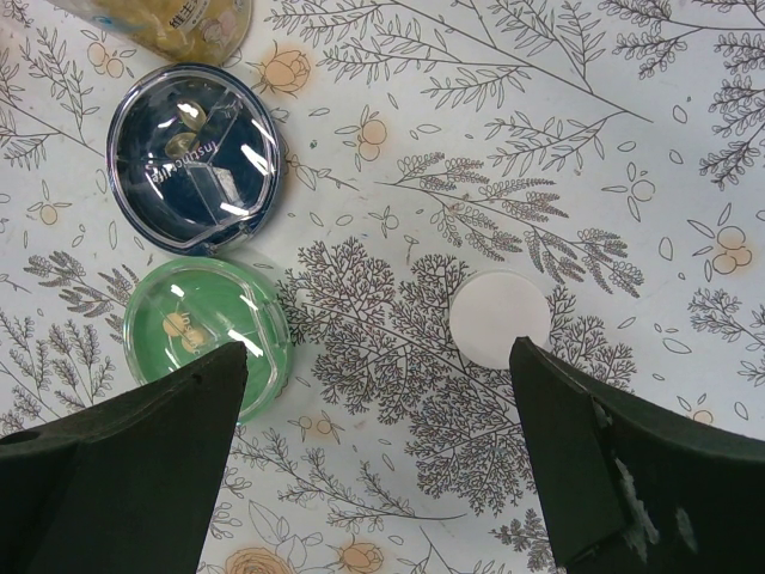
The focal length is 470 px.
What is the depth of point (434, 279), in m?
0.195
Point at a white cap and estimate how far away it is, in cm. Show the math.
Pixel: (497, 305)
Opposite edges: (457, 343), (539, 290)
Apparent size = √((539 - 457)² + (343 - 290)²) = 98 px
Physical size ≈ 3.8 cm
Depth = focal length × physical size / apparent size = 470 × 3.8 / 98 = 18.2 cm
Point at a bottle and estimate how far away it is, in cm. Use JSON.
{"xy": [187, 30], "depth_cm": 16.4}
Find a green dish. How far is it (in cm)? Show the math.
Pixel: (193, 305)
Opposite edges: (129, 301), (291, 363)
Apparent size = √((291 - 129)² + (363 - 301)²) = 173 px
Physical size ≈ 7.5 cm
Depth = focal length × physical size / apparent size = 470 × 7.5 / 173 = 20.4 cm
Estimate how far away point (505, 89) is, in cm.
17.9
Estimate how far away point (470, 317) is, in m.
0.184
